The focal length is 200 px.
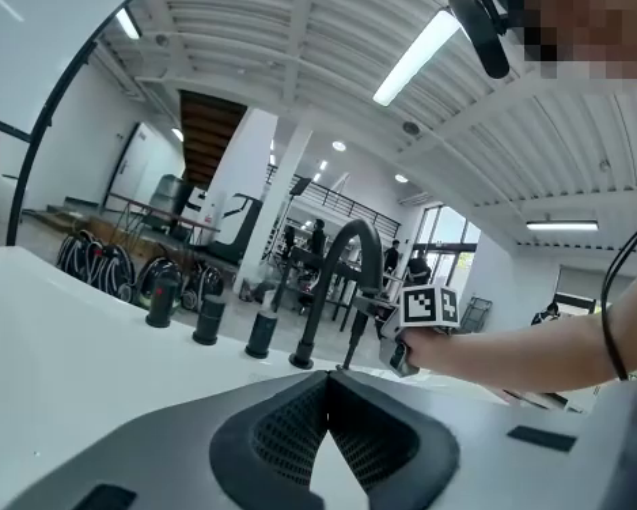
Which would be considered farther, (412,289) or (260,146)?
(260,146)

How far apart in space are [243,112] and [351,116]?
6.173ft

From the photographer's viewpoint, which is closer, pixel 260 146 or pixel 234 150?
pixel 234 150

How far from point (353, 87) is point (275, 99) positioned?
1.30 meters

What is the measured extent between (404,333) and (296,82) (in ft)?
11.10

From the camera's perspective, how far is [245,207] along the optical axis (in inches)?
125.62

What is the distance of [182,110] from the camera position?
3.19 m

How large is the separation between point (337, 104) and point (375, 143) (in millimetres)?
869

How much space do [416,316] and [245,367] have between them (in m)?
0.31

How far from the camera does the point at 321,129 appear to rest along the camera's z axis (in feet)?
9.71

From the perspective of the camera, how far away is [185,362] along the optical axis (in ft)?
0.91

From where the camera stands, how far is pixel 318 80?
7.657ft

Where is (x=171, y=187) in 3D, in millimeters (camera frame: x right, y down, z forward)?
(-2867, -1367, 3509)

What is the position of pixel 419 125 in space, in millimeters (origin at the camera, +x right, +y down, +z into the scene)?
(1302, -1732, 2331)

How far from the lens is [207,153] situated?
12.792ft

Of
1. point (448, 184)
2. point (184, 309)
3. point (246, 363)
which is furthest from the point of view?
point (448, 184)

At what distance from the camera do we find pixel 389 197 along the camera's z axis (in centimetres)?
668.8

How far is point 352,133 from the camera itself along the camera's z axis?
3.01 metres

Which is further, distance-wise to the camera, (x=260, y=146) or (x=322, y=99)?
(x=260, y=146)

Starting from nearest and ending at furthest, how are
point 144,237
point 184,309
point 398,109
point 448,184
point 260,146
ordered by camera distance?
point 184,309 → point 398,109 → point 144,237 → point 448,184 → point 260,146

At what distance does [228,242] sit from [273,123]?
3068mm

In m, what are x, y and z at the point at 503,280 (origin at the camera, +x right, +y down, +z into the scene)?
(4.678, 0.579, 4.095)

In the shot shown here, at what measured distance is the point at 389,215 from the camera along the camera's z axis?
6729mm
